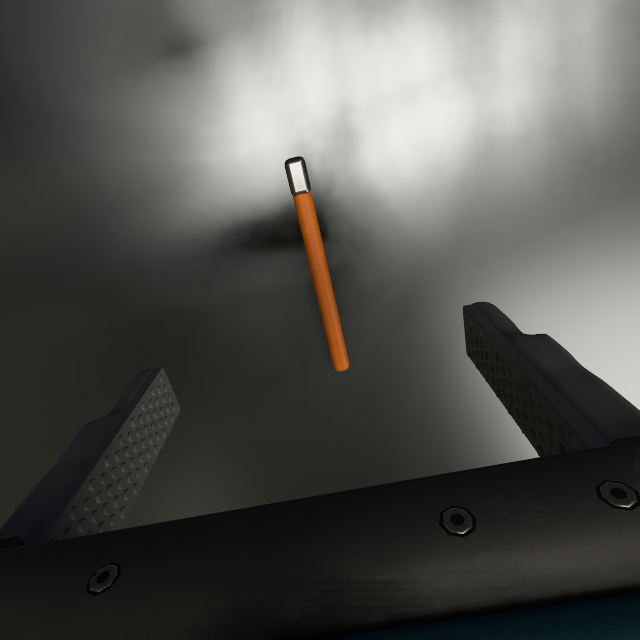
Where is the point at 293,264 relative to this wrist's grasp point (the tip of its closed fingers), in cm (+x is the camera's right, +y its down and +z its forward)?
(-1.8, -5.7, 15.7)

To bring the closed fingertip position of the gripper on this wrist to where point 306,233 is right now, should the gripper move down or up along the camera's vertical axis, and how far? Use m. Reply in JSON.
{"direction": "up", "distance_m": 0.076}

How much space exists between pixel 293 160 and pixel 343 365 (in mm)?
159

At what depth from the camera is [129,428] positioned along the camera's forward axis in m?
0.123

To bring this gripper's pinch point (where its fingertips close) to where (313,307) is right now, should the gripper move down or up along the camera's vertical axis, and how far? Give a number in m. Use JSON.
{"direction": "up", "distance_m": 0.025}

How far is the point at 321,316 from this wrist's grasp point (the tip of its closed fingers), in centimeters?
17.5

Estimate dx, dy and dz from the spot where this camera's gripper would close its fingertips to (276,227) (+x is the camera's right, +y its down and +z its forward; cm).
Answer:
(-3.0, -8.3, 14.6)

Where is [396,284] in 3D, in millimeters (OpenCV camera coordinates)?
(59, -28, 316)

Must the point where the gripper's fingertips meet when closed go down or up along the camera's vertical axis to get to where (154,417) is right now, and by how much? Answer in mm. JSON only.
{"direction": "down", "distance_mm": 18}

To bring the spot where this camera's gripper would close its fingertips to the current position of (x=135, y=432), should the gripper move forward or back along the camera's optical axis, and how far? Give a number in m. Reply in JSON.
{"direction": "back", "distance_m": 0.026}

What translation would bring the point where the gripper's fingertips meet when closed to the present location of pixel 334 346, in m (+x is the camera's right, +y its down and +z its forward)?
(0.014, 0.006, 0.171)

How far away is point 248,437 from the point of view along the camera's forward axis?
0.374 metres

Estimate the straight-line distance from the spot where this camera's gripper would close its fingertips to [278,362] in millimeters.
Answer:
195

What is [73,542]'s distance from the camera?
66mm

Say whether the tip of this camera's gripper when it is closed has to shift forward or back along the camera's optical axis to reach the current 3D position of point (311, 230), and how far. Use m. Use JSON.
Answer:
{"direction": "forward", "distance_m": 0.134}

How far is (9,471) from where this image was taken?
0.388 m

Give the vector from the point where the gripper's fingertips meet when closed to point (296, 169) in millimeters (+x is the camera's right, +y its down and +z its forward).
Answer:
(-13, -114, 117)

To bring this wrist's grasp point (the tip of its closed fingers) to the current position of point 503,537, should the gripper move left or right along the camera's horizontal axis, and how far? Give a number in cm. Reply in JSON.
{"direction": "right", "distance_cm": 2.5}
